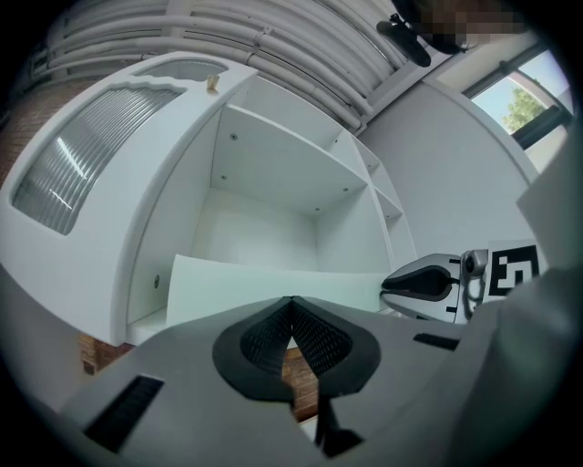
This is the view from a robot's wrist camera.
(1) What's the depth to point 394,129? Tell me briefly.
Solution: 0.848 meters or so.
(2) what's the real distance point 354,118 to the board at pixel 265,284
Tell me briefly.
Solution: Roughly 1.354 meters in a straight line.
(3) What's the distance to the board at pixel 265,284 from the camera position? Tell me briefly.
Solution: Its depth is about 0.119 meters.
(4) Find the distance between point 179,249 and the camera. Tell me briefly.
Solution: It's 0.191 meters away.
